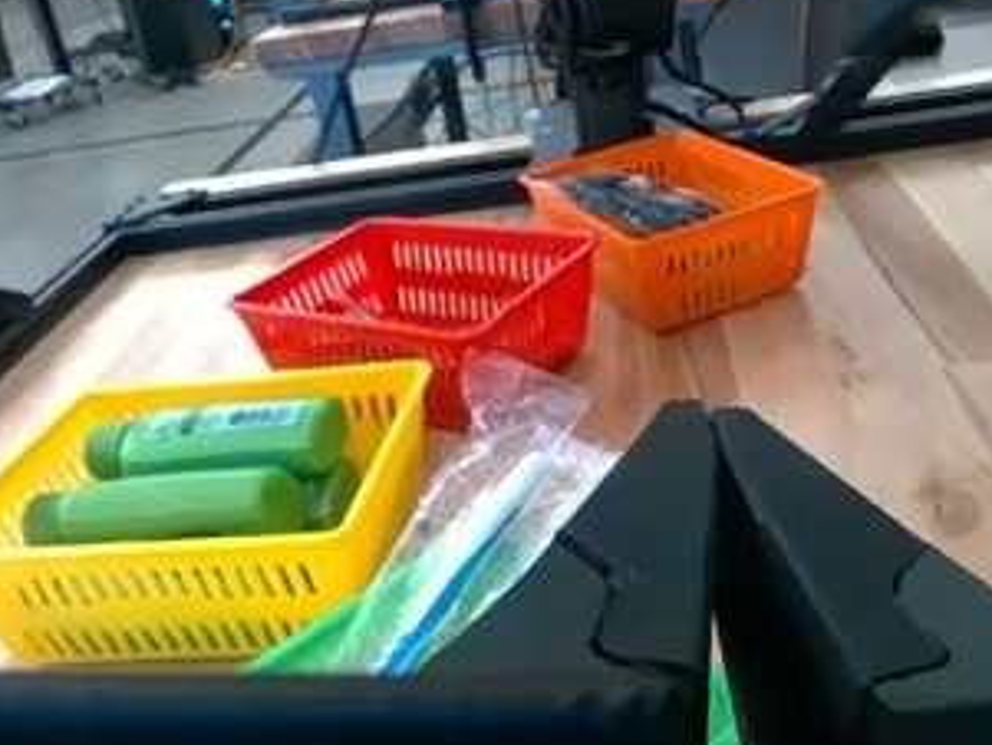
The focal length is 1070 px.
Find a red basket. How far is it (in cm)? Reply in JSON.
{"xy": [410, 291], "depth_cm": 58.2}
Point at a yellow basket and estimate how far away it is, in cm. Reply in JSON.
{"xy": [189, 598], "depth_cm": 34.3}
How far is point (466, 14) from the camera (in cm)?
165.2
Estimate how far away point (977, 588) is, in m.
0.07
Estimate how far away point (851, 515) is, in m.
0.08
